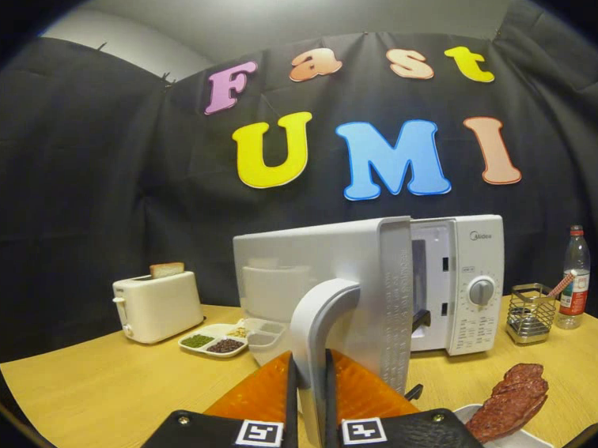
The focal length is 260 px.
The depth of the surface at (357, 166) is 78.9 cm.
In camera coordinates, the surface at (169, 81) has a depth of 119.4 cm.
Relative to the camera, the surface at (216, 214) sits at a depth of 92.3 cm.
The z-distance from the camera to the surface at (97, 207) is 77.9 cm.
The distance between the camera and the surface at (346, 383) comes out to 8.7 cm.
Between the surface at (346, 383) and the surface at (216, 214), the distance is 90.5 cm.
